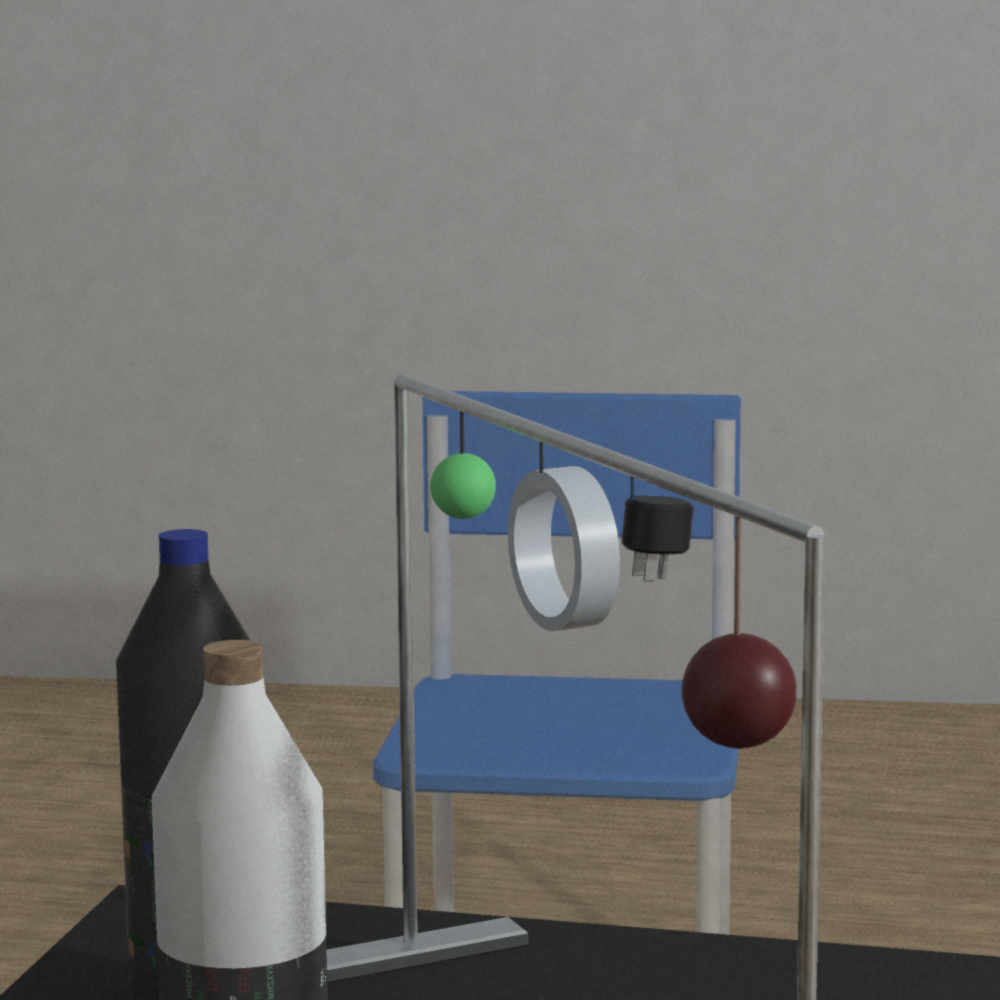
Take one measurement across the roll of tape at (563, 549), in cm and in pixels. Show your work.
Actual size: about 9.1 cm
Edges: (553, 468), (574, 628)
Size in the image = sqrt((574 - 553)^2 + (628 - 468)^2) = 161 px
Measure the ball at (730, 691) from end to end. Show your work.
Actual size: about 5.5 cm
Edges: (682, 691), (796, 691)
Size in the image = 796 - 682 = 114 px
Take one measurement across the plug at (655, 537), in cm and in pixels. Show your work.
Actual size: about 4.5 cm
Edges: (651, 580), (660, 496)
Size in the image = sqrt((660 - 651)^2 + (580 - 496)^2) = 84 px
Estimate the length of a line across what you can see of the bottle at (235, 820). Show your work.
Actual size: about 8.6 cm
Edges: (153, 823), (322, 818)
Size in the image = sqrt((322 - 153)^2 + (823 - 818)^2) = 169 px
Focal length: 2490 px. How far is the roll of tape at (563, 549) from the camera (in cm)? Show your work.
Depth = focal length * actual size / size in the image = 2490 * 9.1 / 161 = 140.7 cm
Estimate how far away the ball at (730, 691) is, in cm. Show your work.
Depth = focal length * actual size / size in the image = 2490 * 5.5 / 114 = 120.1 cm
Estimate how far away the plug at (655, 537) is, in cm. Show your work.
Depth = focal length * actual size / size in the image = 2490 * 4.5 / 84 = 133.4 cm
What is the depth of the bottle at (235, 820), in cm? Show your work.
Depth = focal length * actual size / size in the image = 2490 * 8.6 / 169 = 126.7 cm
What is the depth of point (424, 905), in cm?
380.6
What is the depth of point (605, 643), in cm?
488.9
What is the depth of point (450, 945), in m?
1.664
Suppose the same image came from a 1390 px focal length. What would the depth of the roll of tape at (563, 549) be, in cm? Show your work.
Depth = focal length * actual size / size in the image = 1390 * 9.1 / 161 = 78.6 cm
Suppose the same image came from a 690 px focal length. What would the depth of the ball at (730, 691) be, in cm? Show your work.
Depth = focal length * actual size / size in the image = 690 * 5.5 / 114 = 33.3 cm
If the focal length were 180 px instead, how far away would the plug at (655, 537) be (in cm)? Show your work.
Depth = focal length * actual size / size in the image = 180 * 4.5 / 84 = 9.6 cm
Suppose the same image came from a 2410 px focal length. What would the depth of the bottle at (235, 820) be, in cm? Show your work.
Depth = focal length * actual size / size in the image = 2410 * 8.6 / 169 = 122.6 cm
